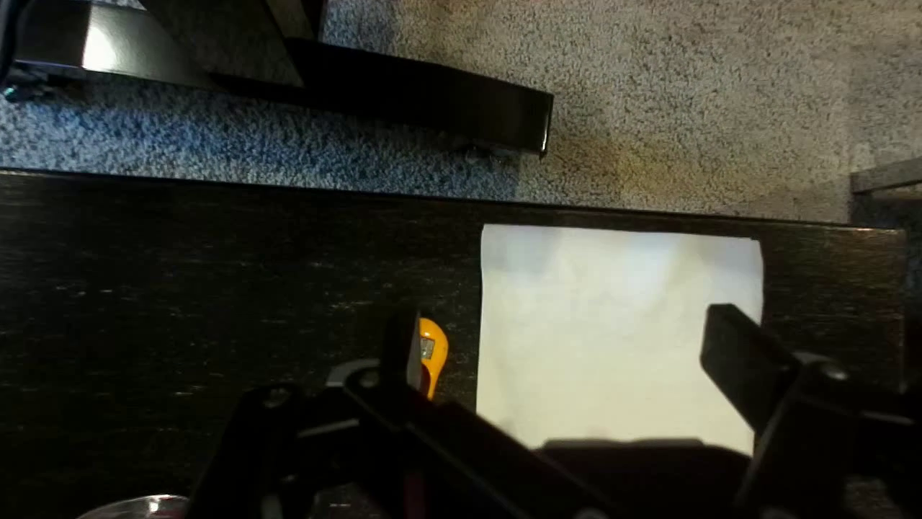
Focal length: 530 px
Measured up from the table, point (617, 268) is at 0 inches.
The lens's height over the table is 11 inches.
